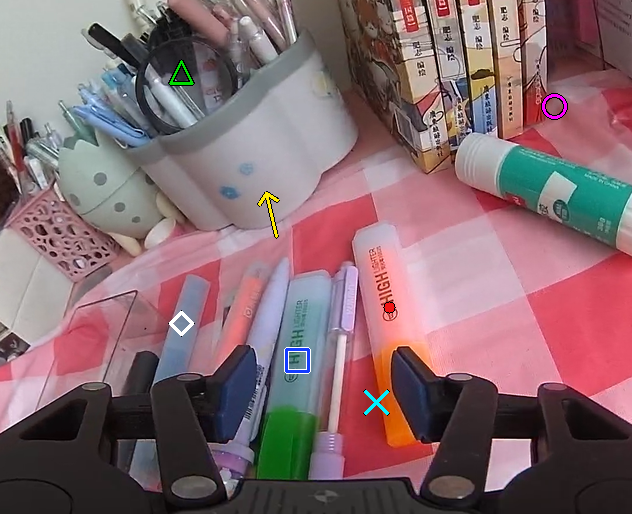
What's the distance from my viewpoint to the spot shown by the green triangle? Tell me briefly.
The depth is 250mm.
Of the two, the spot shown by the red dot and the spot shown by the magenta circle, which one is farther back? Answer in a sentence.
The spot shown by the magenta circle lies farther out.
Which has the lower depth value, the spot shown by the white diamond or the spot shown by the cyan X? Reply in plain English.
The spot shown by the cyan X, by the look of it.
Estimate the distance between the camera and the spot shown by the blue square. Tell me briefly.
201mm.
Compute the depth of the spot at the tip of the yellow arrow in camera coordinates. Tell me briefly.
Estimated at 275mm.
